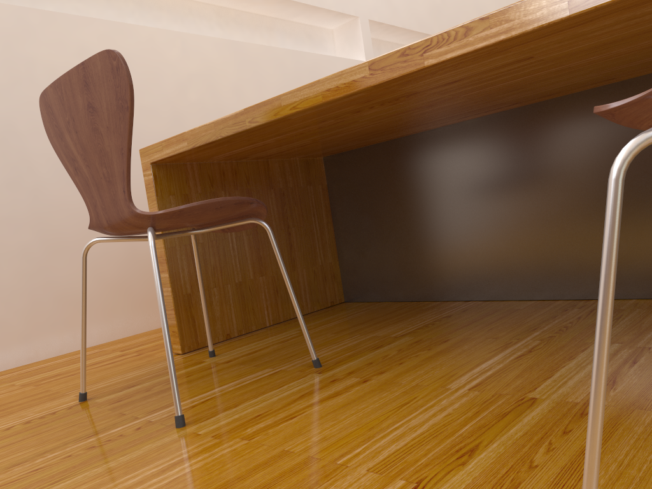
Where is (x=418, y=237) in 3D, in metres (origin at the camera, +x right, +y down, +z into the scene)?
(0.31, -0.02, 1.89)

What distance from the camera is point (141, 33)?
227cm

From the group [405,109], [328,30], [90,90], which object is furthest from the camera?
[328,30]

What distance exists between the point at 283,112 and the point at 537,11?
0.56m

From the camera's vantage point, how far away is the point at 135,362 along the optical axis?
64.2 inches

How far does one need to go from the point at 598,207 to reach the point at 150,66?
175 centimetres

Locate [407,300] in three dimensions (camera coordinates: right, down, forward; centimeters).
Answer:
(28, 19, 196)

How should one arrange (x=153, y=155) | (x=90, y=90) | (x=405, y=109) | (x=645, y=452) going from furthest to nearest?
(x=153, y=155) > (x=405, y=109) > (x=90, y=90) > (x=645, y=452)

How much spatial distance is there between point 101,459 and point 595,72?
1.25 metres

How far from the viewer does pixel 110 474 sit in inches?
33.1

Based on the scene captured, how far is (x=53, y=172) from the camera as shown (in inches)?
77.9

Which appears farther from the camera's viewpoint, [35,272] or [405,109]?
[35,272]

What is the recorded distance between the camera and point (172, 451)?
35.2 inches

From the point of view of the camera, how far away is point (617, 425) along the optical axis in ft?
2.45

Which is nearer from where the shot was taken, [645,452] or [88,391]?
[645,452]

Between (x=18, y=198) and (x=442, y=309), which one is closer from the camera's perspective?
(x=442, y=309)

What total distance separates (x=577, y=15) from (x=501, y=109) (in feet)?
2.65

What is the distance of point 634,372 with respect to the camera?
3.06 ft

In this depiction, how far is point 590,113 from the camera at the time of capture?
148 centimetres

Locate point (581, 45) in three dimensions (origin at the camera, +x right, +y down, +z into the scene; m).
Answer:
(0.44, -0.35, 0.98)

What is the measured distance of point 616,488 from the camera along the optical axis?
0.60 meters

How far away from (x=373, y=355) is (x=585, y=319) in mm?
510

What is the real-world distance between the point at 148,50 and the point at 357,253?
1186 mm
